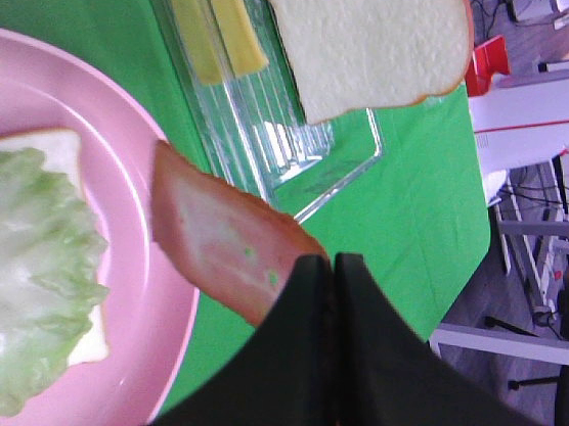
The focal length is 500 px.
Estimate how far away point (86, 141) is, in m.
0.241
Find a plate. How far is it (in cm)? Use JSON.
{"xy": [48, 88], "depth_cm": 22.7}
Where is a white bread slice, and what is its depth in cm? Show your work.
Pixel: (376, 28)
Edge pixels: (288, 58), (469, 9)
Span in pixels = sqrt((469 - 288)^2 + (58 - 9)^2) = 188 px
Real span: about 13.2 cm
Depth = focal length * real span / span in pixels = 500 * 13.2 / 188 = 35.1 cm
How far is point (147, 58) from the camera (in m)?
0.288
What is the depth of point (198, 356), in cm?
29.9
